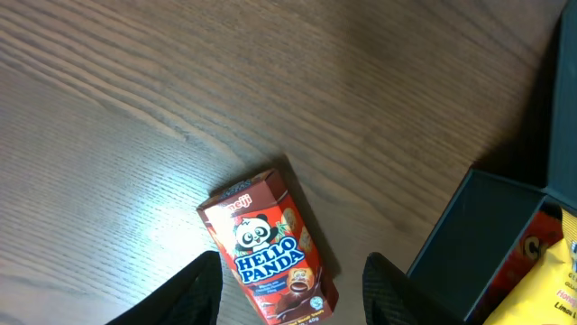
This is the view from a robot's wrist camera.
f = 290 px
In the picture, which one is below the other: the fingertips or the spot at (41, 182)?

In the picture, the fingertips are below the spot at (41, 182).

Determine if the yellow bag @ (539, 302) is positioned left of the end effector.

No

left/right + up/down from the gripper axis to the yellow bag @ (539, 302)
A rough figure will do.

The in-plane displacement from the gripper axis to the yellow bag @ (539, 302) amounts to 19 centimetres right and 12 centimetres down.

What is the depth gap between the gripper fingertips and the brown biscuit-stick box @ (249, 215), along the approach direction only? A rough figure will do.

The brown biscuit-stick box @ (249, 215): 13 centimetres.

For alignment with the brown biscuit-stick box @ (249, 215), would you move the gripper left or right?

I'm going with left.

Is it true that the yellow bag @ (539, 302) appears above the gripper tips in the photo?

No.

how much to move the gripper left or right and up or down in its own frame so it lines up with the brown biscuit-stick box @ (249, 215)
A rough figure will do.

Move the gripper 3 centimetres left and 7 centimetres down.

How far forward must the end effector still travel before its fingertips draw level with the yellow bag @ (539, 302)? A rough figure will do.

8 centimetres.

